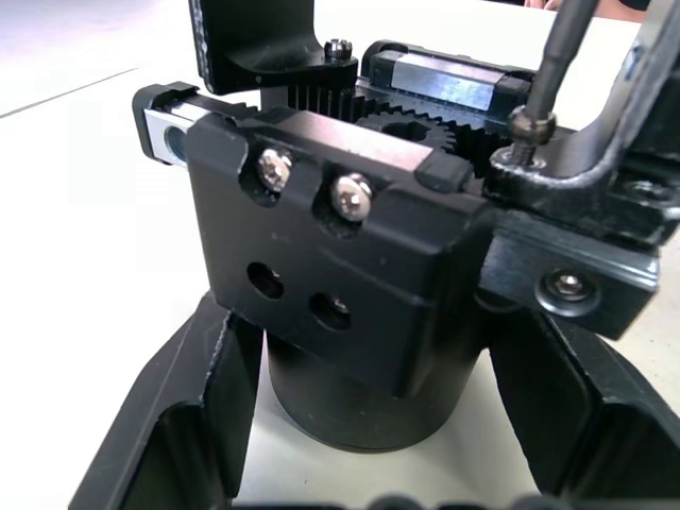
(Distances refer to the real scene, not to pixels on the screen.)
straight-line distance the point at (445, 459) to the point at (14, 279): 12 cm
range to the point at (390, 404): 7 cm
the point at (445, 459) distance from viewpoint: 9 cm
